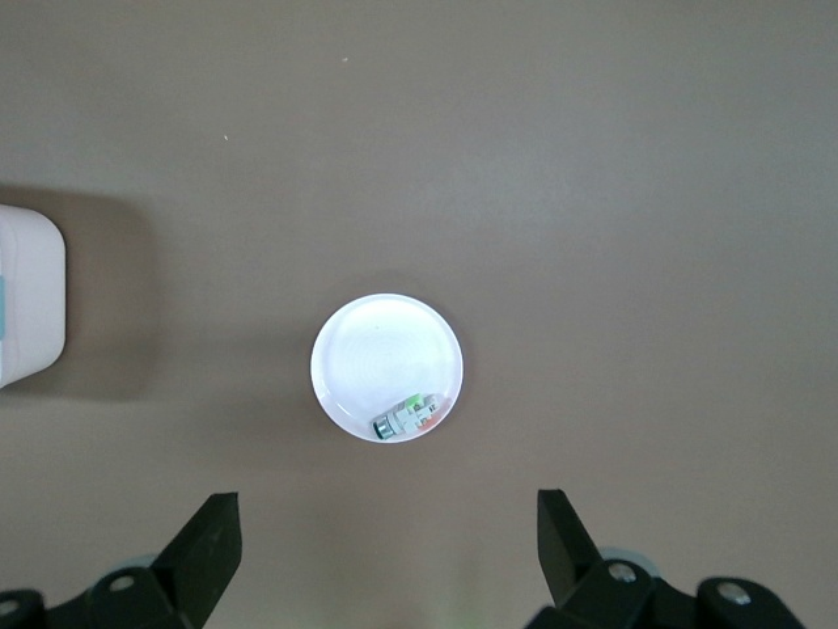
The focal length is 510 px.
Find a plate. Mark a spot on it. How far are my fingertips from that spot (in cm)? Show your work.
Where the fingertips would meet: pixel (388, 501), depth: about 16.4 cm
Plate: pixel (379, 347), depth: about 62.4 cm
Ahead = object depth - fingertip depth = 62.4 - 16.4 = 46.0 cm
Right of the fingertips: about -4.2 cm
Down from the fingertips: about -2.1 cm
Distance = sqrt(ahead^2 + right^2 + down^2) = sqrt(46.0^2 + (-4.2)^2 + (-2.1)^2) = 46.2 cm
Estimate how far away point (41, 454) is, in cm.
64.8
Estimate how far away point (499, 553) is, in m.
0.657
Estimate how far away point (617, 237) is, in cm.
60.6
